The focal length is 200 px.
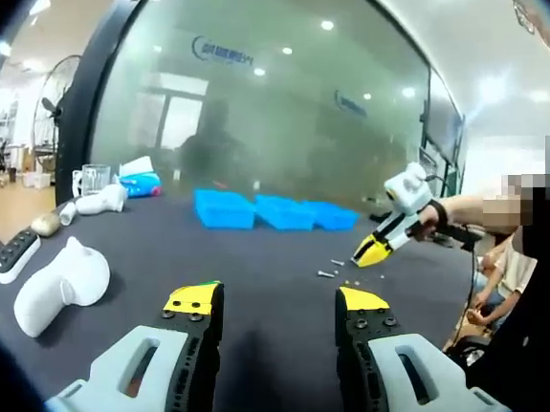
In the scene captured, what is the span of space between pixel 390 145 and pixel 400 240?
930 mm

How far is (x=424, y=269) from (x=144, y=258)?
0.569m

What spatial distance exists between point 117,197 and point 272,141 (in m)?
0.557

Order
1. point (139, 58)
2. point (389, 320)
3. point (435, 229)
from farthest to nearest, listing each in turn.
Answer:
point (139, 58) > point (435, 229) > point (389, 320)

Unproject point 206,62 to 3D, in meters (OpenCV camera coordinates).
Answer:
(-0.257, -0.520, 0.572)

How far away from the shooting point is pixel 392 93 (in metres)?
0.991

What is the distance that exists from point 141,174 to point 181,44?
1.663 ft

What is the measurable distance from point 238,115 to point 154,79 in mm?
349

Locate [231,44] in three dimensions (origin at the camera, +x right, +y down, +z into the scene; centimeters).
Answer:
(-17.6, -62.8, 59.2)

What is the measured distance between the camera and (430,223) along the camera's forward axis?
32.4 centimetres

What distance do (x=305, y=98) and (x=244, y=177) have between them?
16.66 inches

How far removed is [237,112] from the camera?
659 millimetres

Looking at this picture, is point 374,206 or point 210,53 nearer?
point 210,53

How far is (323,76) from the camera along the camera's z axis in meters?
0.780

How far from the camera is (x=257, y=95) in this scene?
677mm

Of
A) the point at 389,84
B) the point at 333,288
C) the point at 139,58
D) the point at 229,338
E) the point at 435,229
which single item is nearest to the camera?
the point at 229,338

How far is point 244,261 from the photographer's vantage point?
1.133 ft

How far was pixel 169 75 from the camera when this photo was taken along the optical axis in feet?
1.735

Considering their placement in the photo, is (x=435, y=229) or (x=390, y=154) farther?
(x=390, y=154)

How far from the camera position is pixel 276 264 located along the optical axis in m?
0.360

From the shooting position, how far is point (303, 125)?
0.777m

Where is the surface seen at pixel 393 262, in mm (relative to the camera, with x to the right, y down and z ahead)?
(285, 137, 416)
